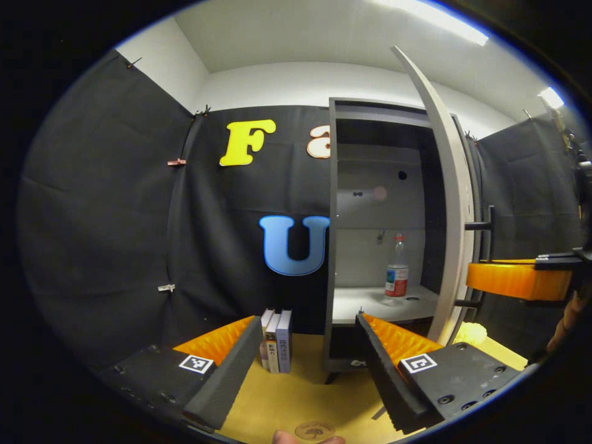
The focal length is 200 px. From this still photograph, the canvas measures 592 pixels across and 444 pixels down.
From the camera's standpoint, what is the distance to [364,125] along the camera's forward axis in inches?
19.21

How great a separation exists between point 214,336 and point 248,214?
2.747ft

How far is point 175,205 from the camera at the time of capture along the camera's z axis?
2.876ft

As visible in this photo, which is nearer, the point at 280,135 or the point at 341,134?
the point at 341,134

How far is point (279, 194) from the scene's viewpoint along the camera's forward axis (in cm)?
91.6

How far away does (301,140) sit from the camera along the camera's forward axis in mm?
944

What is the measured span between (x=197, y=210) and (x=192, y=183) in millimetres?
168

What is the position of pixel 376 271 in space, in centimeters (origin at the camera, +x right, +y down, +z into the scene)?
(29.3, 20.7, 65.9)

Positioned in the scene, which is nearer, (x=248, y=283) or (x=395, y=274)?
(x=395, y=274)

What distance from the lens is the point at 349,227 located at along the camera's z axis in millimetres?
682

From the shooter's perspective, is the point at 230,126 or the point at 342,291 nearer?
the point at 342,291

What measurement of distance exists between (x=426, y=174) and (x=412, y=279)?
0.465 m

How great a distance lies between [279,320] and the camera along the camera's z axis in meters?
0.568

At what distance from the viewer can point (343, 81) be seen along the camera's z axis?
98.7 cm

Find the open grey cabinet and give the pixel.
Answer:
(346, 185)

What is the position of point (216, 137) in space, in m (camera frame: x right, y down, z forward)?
(-0.453, -0.534, 0.952)

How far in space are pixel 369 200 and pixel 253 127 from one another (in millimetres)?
761

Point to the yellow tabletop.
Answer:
(296, 394)

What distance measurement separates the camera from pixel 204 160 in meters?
0.934
